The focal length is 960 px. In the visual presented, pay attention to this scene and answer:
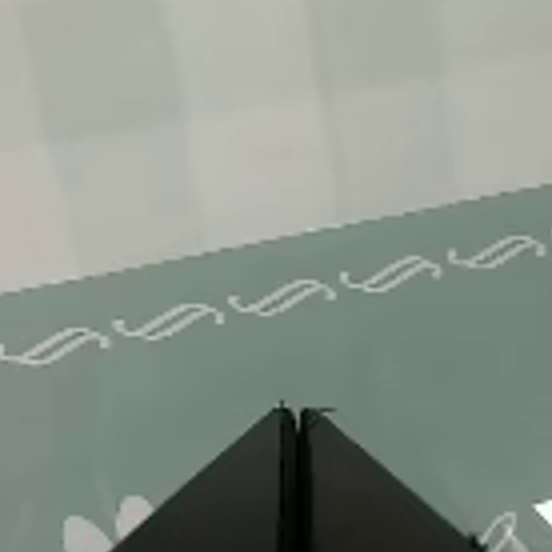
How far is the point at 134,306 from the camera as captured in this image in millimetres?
288

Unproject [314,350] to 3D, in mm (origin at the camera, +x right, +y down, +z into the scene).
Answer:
(12, 23, 300)

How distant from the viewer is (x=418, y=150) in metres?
0.29

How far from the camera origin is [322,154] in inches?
11.29

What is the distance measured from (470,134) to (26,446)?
16.5 cm

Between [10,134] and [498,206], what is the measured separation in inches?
5.81

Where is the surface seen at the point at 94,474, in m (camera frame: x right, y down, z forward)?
(-0.056, 0.061, 0.298)

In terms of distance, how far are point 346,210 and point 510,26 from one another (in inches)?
2.90

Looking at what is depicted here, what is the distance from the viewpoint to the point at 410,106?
0.944 feet

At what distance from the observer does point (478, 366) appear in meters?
0.31

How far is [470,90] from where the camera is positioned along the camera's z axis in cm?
29.0

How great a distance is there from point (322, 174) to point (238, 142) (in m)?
0.03

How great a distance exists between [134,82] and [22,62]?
3.1 centimetres

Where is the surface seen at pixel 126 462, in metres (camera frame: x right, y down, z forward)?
(-0.046, 0.058, 0.298)

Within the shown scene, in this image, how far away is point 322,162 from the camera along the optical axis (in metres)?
0.29

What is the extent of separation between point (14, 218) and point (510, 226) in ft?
0.49

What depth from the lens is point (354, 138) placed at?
0.943 feet

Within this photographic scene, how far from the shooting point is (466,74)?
28.8 cm
